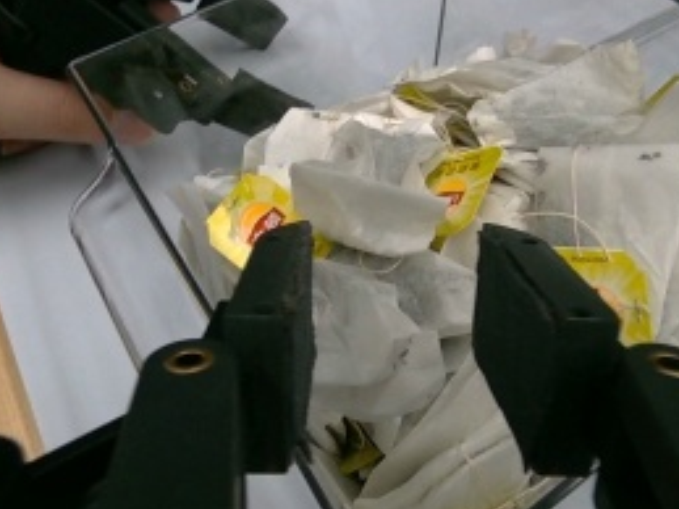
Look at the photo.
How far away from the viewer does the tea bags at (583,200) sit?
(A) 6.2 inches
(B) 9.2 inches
A

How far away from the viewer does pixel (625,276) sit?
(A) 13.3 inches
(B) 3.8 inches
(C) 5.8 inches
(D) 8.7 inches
C

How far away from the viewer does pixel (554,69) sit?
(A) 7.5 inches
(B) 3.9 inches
A

